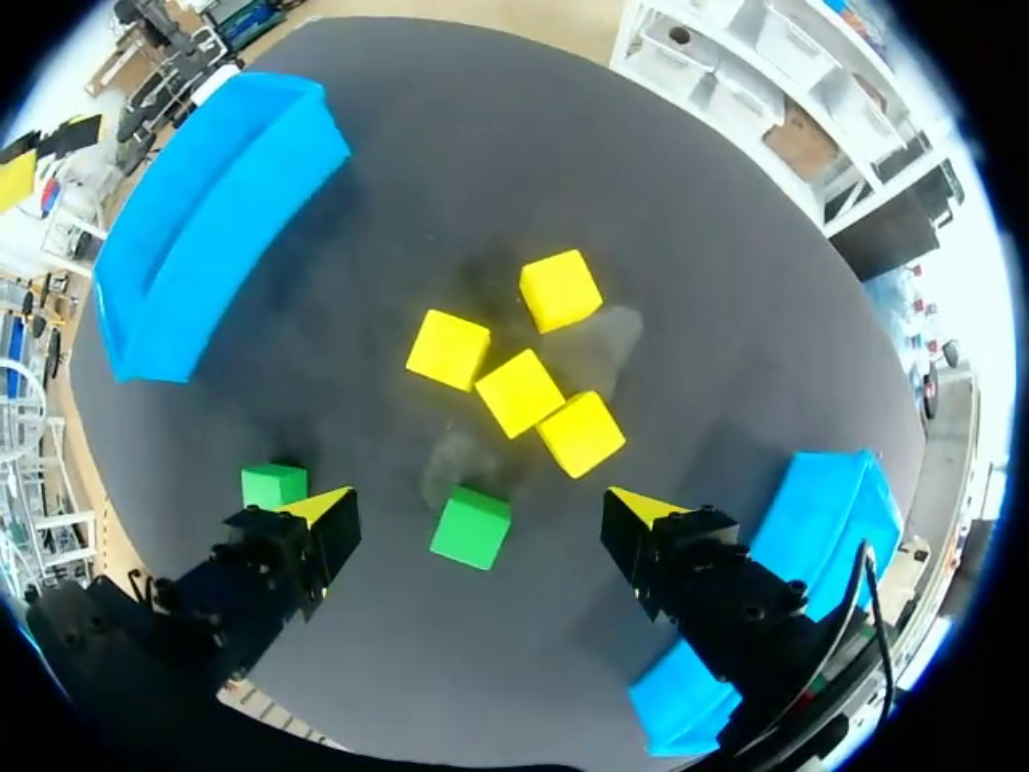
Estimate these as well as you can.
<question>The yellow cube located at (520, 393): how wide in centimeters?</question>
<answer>approximately 2.9 cm</answer>
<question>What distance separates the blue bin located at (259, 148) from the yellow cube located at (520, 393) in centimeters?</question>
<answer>approximately 20.1 cm</answer>
